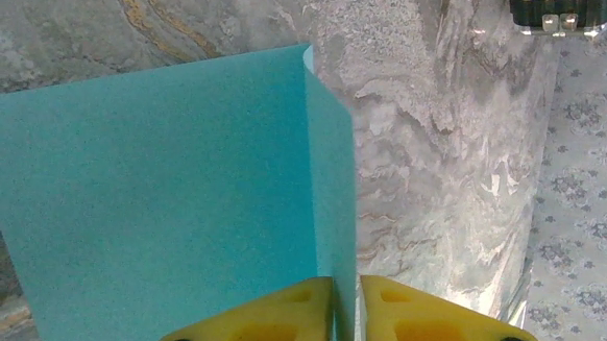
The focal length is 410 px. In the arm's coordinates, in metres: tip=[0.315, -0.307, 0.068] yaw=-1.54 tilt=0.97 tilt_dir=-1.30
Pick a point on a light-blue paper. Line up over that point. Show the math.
Light-blue paper: at (177, 193)
Going straight down, the gripper lands at: (219, 244)
Offset right in the image: about -0.010 m
Offset up in the image: about 0.018 m
Image right, in the arm's axes = (cos(yaw), sin(yaw)) = (cos(-1.54), sin(-1.54)) = (0.031, -1.000)
Image up, in the arm's axes = (-sin(yaw), cos(yaw)) = (1.000, 0.031)
Move = offset right * image right + offset up * image up = -0.010 * (0.031, -1.000) + 0.018 * (1.000, 0.031) = (0.018, 0.011) m
New position = tip + move = (0.315, -0.307) + (0.018, 0.011) = (0.333, -0.296) m
Length of the move = sqrt(0.018^2 + 0.011^2) = 0.021 m
Already lined up (within 0.02 m)? 0.021 >= 0.02, so no
